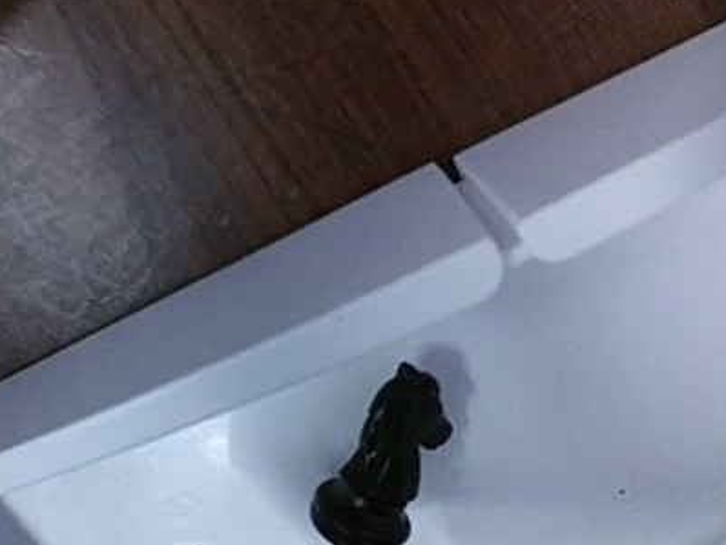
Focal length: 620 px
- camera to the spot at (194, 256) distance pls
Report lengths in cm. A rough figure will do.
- 10 centimeters
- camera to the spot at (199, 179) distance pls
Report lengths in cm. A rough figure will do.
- 9 centimeters
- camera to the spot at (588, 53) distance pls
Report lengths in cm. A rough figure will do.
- 9 centimeters
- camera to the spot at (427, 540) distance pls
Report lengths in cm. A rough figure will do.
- 11 centimeters
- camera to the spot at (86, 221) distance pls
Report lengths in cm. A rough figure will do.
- 10 centimeters
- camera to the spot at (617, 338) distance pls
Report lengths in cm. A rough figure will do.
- 10 centimeters
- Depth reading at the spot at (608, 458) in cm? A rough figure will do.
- 11 centimeters
